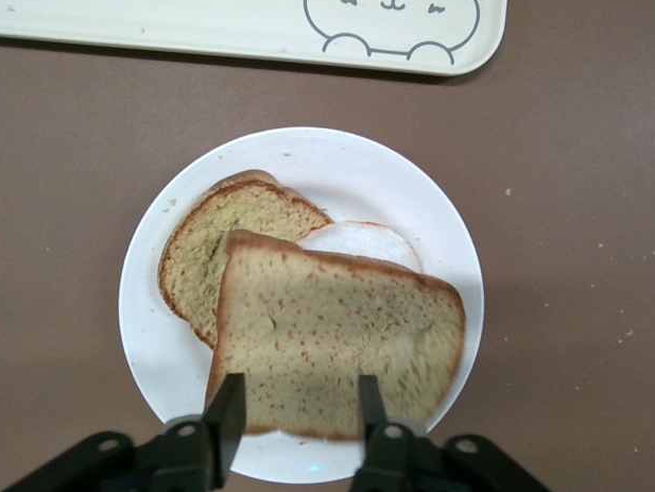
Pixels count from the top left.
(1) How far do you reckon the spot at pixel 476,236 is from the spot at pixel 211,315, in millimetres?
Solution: 187 mm
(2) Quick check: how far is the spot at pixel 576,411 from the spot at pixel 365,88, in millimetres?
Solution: 284 mm
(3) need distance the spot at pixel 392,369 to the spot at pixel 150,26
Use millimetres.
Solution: 262 mm
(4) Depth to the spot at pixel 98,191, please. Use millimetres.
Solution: 274 mm
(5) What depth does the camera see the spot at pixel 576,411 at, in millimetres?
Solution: 305 mm
